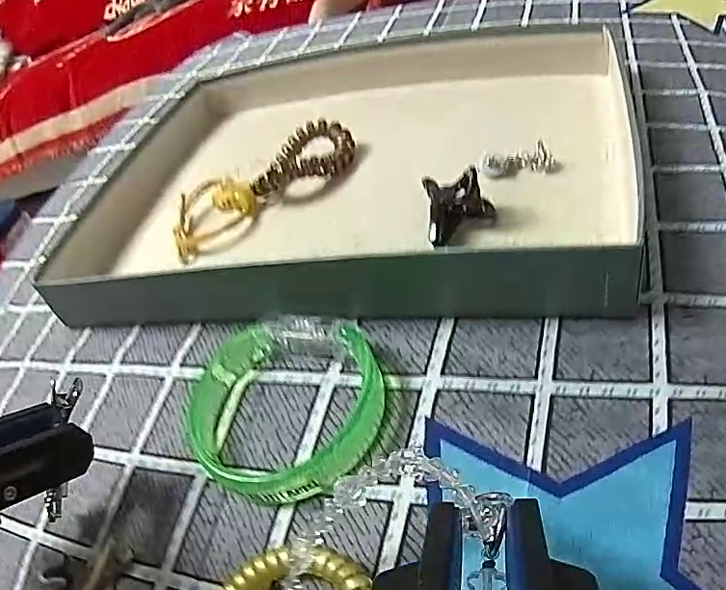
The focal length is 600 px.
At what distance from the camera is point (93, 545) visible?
200 mm

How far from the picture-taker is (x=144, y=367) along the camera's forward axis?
0.259 metres

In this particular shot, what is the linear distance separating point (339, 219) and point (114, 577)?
0.611ft

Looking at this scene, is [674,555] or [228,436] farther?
[228,436]

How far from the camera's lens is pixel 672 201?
0.774ft

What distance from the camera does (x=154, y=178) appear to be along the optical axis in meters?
0.375

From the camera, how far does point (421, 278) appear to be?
8.25 inches

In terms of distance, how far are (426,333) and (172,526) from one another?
0.119m

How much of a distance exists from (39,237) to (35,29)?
1.986 m

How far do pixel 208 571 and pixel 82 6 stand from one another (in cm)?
210.1

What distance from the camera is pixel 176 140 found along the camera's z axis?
39.5 cm

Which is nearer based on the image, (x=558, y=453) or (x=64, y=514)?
(x=558, y=453)

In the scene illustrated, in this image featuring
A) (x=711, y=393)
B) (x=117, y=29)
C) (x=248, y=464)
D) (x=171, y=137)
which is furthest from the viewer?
(x=117, y=29)

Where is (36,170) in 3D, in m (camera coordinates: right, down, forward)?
(-0.953, -0.379, 1.504)

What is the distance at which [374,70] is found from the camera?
375 mm

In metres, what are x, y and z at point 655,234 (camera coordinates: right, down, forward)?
(0.120, -0.028, 0.225)

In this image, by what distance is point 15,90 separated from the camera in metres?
1.448

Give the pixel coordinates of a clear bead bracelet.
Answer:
(397, 475)
